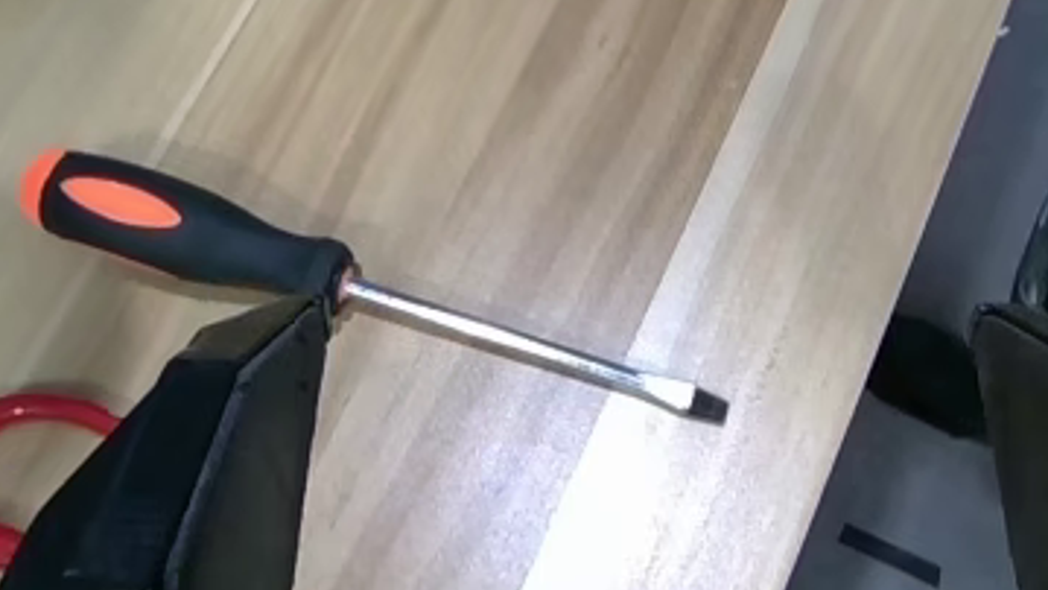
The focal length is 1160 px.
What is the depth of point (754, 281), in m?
0.277
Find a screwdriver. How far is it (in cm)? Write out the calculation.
Pixel: (144, 217)
Edge pixels: (28, 175), (725, 420)
Apparent size = √((725 − 28)² + (420 − 175)²) = 739 px
Real size ≈ 17.9 cm
Distance = focal length × real size / apparent size = 1160 × 17.9 / 739 = 28.1 cm
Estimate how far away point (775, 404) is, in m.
0.266
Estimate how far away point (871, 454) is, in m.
0.807
